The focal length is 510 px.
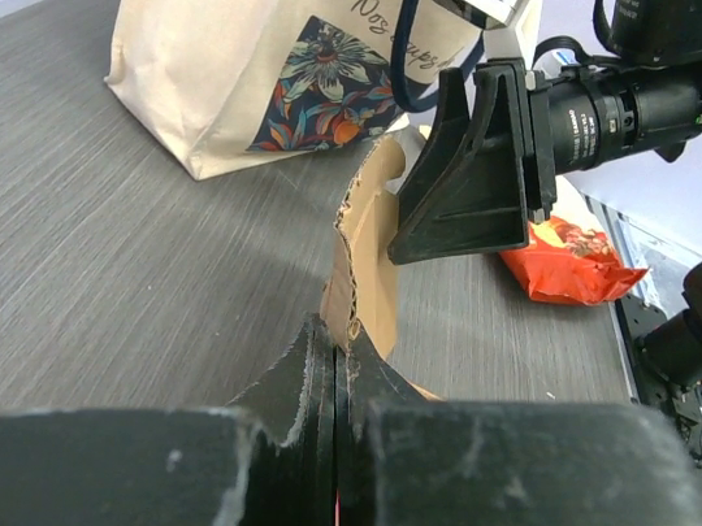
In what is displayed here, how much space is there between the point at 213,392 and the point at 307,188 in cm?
24.0

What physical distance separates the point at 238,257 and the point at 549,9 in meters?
0.493

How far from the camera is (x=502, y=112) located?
0.889 ft

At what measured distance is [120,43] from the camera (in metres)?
0.445

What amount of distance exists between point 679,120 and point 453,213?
142 millimetres

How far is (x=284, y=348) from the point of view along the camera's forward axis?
0.366 meters

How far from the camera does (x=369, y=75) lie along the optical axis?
1.512 feet

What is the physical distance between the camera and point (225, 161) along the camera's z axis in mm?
462

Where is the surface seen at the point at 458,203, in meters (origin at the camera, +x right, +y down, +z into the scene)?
(0.062, -0.035, 0.297)

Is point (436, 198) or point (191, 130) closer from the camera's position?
point (436, 198)

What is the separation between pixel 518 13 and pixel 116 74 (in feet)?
1.178

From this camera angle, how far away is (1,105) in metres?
0.406

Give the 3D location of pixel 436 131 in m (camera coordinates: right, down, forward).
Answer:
(0.054, -0.084, 0.328)

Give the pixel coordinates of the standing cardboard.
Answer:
[369,227]

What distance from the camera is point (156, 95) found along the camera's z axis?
1.415ft

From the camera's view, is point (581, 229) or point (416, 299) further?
point (581, 229)

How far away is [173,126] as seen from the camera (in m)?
0.434

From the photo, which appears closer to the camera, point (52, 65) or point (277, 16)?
point (277, 16)
